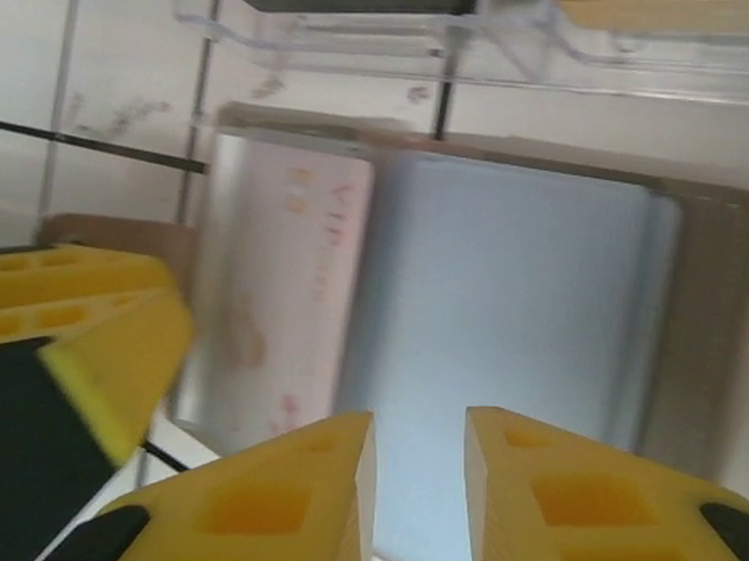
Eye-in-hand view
**Along the viewing direction, how far away is the holder near column 536, row 298 in centimetres? Leave out the unit.**
13.0

**In the left-right direction, how far is the holder near column 536, row 298 from the fingers in centimetres? Leave out the unit. Count right as positive.**
+2.4

